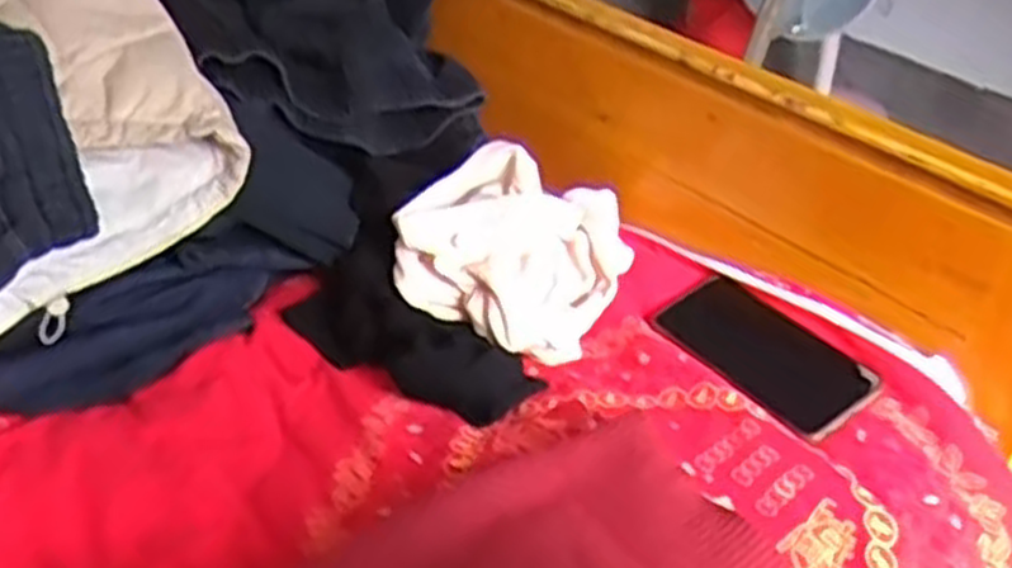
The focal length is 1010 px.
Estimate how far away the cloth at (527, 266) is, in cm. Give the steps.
Edge pixels: (403, 205), (608, 307)
True span ≈ 17.9 cm
Span in pixels = √((608 − 403)² + (307 − 205)²) = 229 px
Depth = focal length × true span / span in pixels = 1010 × 17.9 / 229 = 78.9 cm
